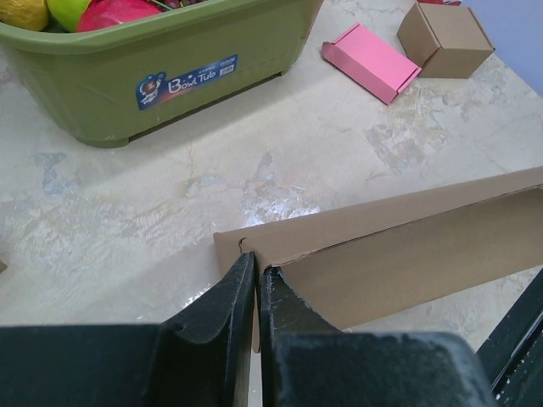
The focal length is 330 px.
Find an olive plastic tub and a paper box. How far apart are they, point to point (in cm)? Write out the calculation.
Olive plastic tub: pixel (87, 78), depth ≈ 26.6 cm
Paper box: pixel (359, 52), depth ≈ 50.4 cm
Offset across the image ≈ 30.9 cm
Depth offset = 50.4 - 26.6 = 23.8 cm
Total distance = √(offset across the image² + depth offset²) = √(30.9² + 23.8²) = 39.0 cm
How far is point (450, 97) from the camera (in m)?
0.550
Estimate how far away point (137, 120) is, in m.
0.348
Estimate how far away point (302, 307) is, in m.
0.087
